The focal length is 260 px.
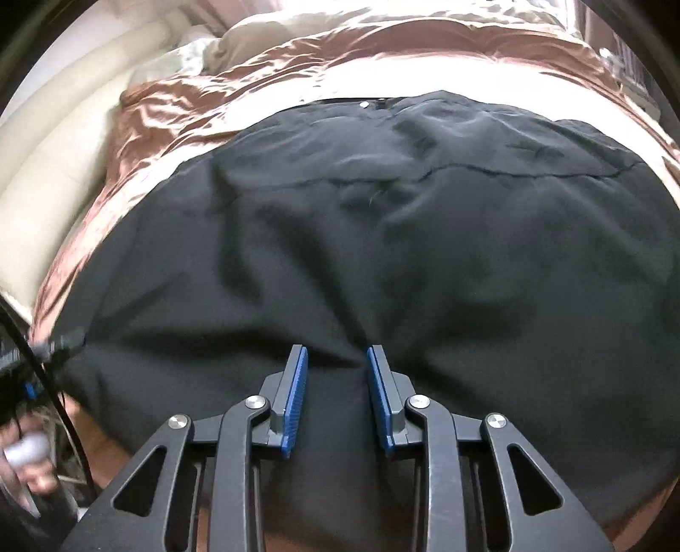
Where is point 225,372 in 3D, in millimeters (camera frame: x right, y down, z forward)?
(-58, 47, 125)

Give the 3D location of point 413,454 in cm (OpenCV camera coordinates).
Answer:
(2.3, 5.1, 6.4)

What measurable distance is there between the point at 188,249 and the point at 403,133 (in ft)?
0.600

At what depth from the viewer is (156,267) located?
168mm

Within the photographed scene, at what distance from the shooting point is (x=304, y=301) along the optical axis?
0.431 ft

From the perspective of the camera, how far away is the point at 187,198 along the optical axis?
0.196 m

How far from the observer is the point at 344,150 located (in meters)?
0.175

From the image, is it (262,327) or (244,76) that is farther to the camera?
(244,76)

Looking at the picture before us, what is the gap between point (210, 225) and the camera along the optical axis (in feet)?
0.570

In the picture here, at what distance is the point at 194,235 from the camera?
6.85 inches

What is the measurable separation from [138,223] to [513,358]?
31.2 centimetres

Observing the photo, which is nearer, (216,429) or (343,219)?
(216,429)

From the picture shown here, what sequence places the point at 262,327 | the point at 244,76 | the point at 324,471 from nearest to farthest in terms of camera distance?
1. the point at 324,471
2. the point at 262,327
3. the point at 244,76

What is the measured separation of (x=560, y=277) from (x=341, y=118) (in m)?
0.202

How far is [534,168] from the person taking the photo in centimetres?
13.0

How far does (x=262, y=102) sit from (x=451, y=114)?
342mm

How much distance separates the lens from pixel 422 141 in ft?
0.538
